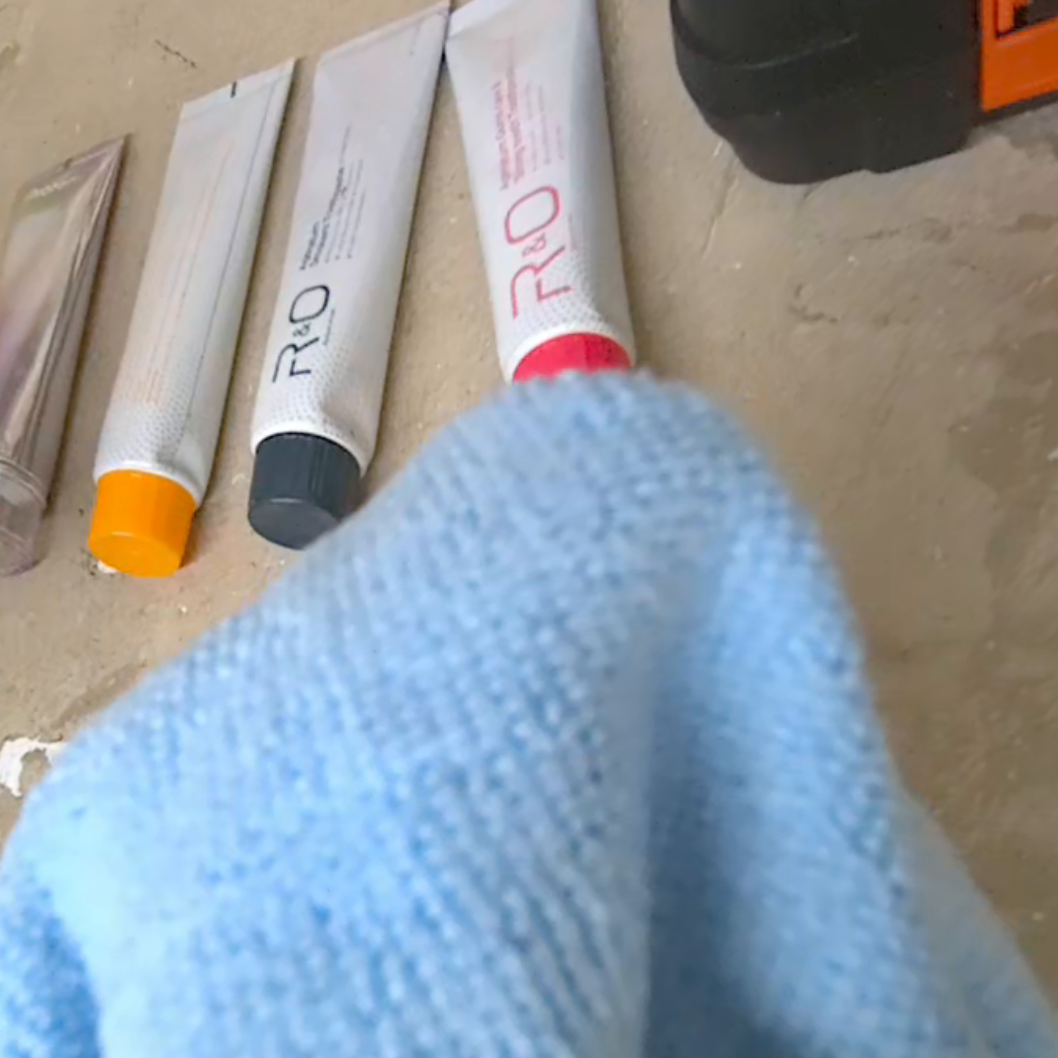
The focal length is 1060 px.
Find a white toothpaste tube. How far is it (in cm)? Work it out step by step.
Position in the image: (524, 38)
Endpoints: (467, 163), (610, 147)
Span in pixels = √((610 - 467)² + (163 - 147)²) = 144 px
Physical span ≈ 3.7 cm
Distance from the camera = focal length · physical span / span in pixels = 1060 · 3.7 / 144 = 27.2 cm
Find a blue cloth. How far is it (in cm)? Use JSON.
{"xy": [503, 1038], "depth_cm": 6.4}
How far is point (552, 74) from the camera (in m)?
0.280
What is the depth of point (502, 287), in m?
0.258
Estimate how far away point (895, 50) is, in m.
0.204
